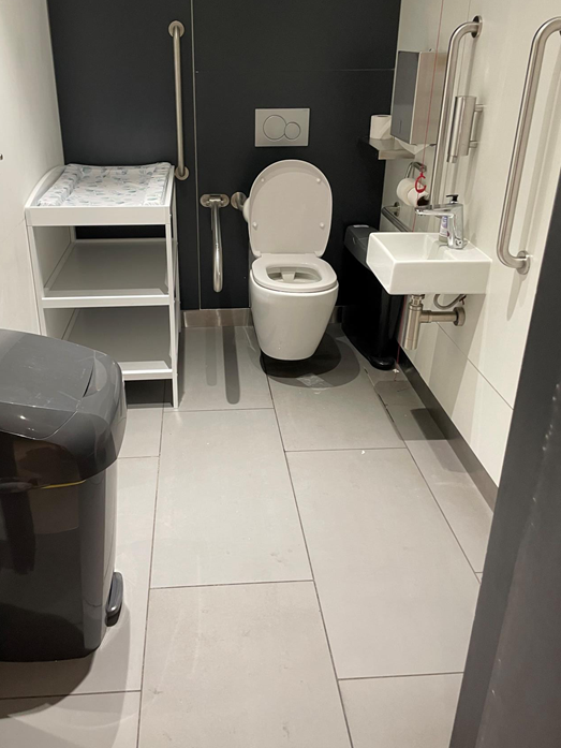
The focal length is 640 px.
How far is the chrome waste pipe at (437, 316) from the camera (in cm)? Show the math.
Opposite edges: (401, 323), (464, 323)
Real size ≈ 21.9 cm
Size in the image = 464 - 401 = 63 px
Distance = focal length * real size / size in the image = 640 * 21.9 / 63 = 222.5 cm
